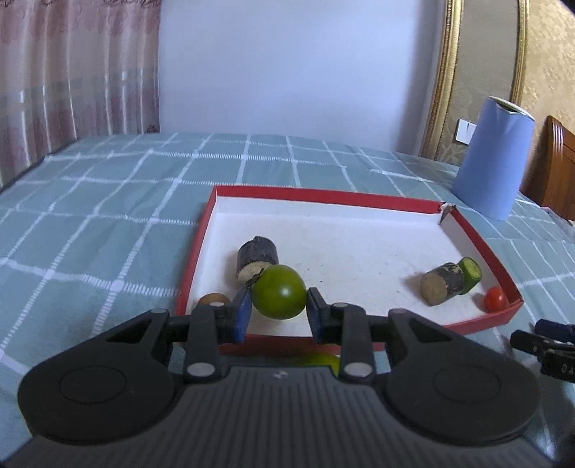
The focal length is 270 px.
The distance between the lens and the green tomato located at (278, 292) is six inches.
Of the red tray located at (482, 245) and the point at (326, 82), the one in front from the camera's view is the red tray located at (482, 245).
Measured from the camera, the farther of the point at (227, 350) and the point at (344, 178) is the point at (344, 178).
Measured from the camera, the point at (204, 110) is forty-three inches away.
